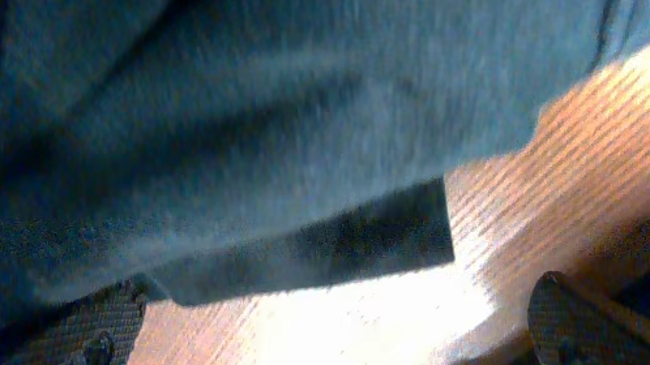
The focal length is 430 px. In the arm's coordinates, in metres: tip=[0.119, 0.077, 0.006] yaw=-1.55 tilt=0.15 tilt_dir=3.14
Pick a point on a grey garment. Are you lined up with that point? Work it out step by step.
Grey garment: at (216, 68)
Spot straight below the gripper: (335, 249)
Offset right in the image ≈ -0.024 m
Offset up in the image ≈ 0.048 m
Image right, in the arm's axes = (cos(yaw), sin(yaw)) = (cos(-1.55), sin(-1.55)) = (0.021, -1.000)
Image up, in the arm's axes = (-sin(yaw), cos(yaw)) = (1.000, 0.021)
Move = offset right × image right + offset up × image up = -0.024 × (0.021, -1.000) + 0.048 × (1.000, 0.021) = (0.047, 0.025) m
New position = tip + move = (0.119, 0.077) + (0.047, 0.025) = (0.166, 0.102) m
Length of the move = √(0.047² + 0.025²) = 0.053 m
Lined up (within 0.02 m)? 0.053 ≥ 0.02, so no
